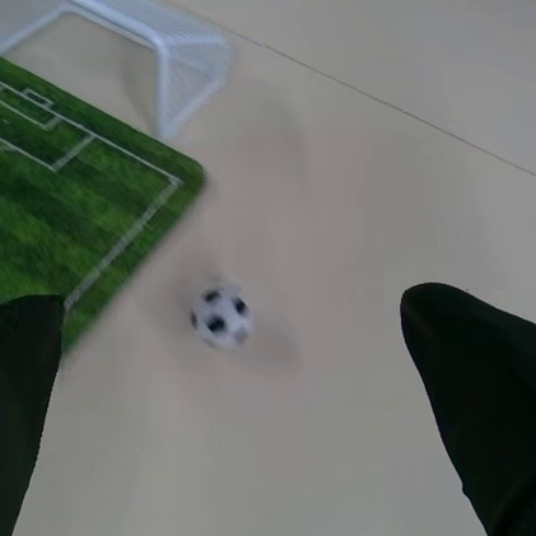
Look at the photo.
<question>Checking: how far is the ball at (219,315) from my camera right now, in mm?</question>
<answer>185</answer>
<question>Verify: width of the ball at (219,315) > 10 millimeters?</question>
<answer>yes</answer>
